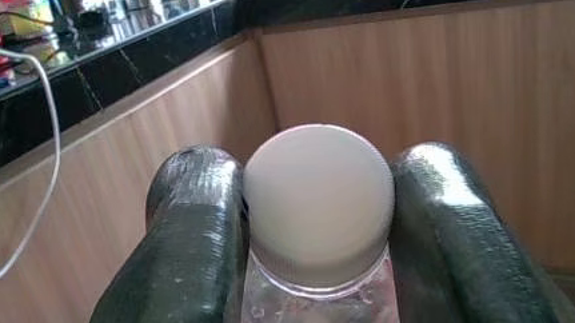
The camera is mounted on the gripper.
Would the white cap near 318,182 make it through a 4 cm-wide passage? yes
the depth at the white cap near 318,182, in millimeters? about 94 mm
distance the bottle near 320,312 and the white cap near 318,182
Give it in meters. about 0.032 m
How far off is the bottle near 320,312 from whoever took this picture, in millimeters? about 111 mm
